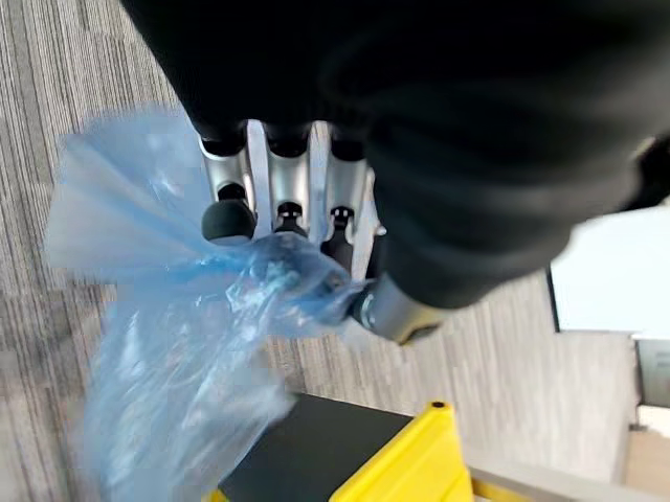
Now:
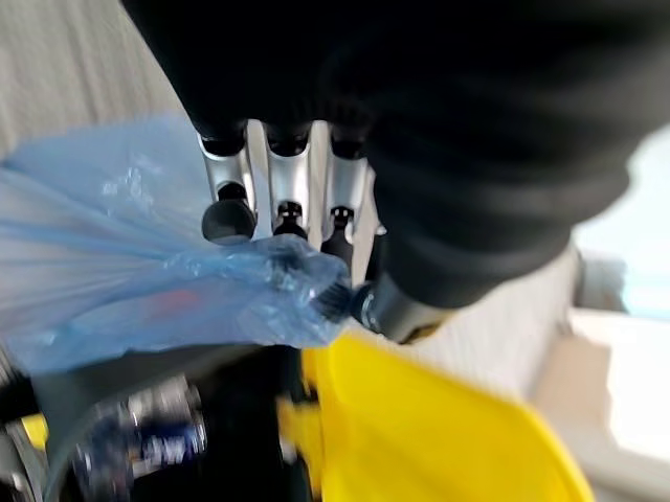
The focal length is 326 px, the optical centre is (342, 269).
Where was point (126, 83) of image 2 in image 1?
hidden
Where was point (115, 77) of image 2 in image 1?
hidden
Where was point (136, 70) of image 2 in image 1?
hidden
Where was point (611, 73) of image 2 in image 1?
on the gripper
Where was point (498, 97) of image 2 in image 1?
on the gripper
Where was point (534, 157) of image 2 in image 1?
on the gripper
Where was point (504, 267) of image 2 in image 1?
on the gripper
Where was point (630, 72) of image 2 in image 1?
on the gripper
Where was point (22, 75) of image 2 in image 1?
hidden
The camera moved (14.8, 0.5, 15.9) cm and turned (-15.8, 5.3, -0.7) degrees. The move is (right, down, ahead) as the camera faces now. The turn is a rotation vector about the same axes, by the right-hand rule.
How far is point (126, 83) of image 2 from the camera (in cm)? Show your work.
Same point in image 1: hidden, so can't triangulate
Depth by eye ≈ 51.7 cm
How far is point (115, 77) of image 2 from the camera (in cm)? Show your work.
Same point in image 1: hidden, so can't triangulate
Depth by eye ≈ 50.7 cm
